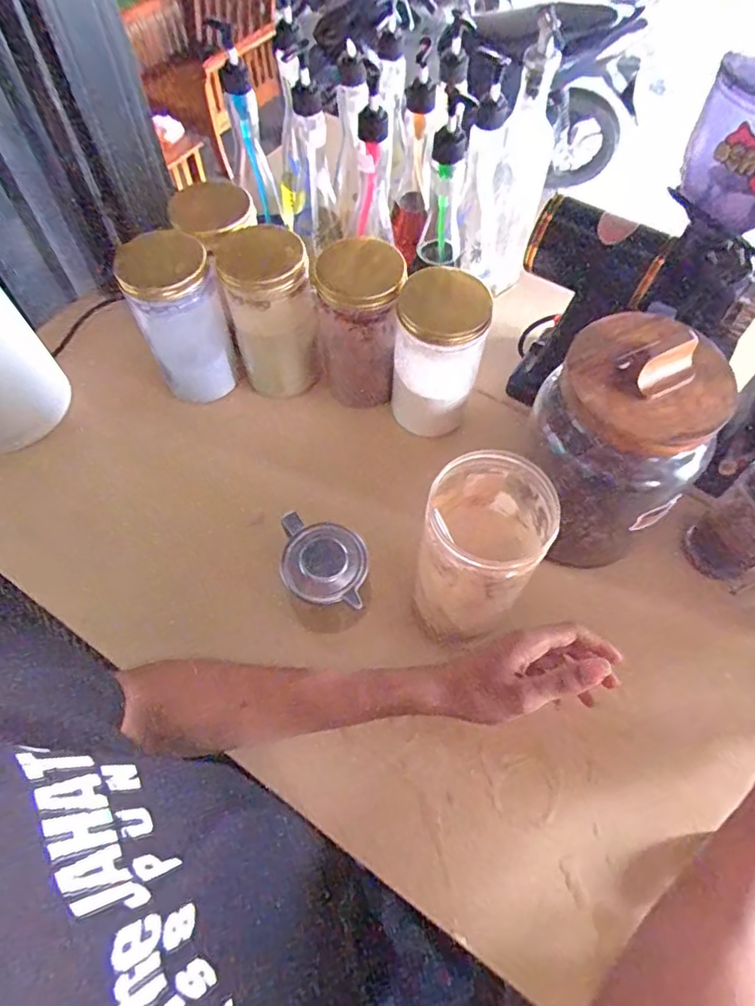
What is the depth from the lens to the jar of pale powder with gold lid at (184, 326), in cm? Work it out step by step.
Edges: (145, 233), (224, 397)
True size across the view ≈ 19.6 cm
Size in pixels = √((224 − 145)² + (397 − 233)²) = 182 px
Focal length ≈ 570 px
Depth = focal length × true size ÷ size in pixels = 570 × 19.6 ÷ 182 = 61.4 cm
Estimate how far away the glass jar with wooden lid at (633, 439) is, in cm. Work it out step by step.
Edges: (619, 312), (619, 560)
True size across the view ≈ 22.1 cm
Size in pixels = 560 − 312 = 248 px
Depth = focal length × true size ÷ size in pixels = 570 × 22.1 ÷ 248 = 50.8 cm
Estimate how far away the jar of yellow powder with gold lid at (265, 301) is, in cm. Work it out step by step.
Edges: (252, 226), (295, 396)
True size across the view ≈ 19.8 cm
Size in pixels = √((295 − 252)² + (396 − 226)²) = 175 px
Depth = focal length × true size ÷ size in pixels = 570 × 19.8 ÷ 175 = 64.5 cm
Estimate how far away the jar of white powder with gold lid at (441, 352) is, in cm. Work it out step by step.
Edges: (447, 267), (435, 438)
True size across the view ≈ 18.2 cm
Size in pixels = √((447 − 435)² + (438 − 267)²) = 171 px
Depth = focal length × true size ÷ size in pixels = 570 × 18.2 ÷ 171 = 60.7 cm
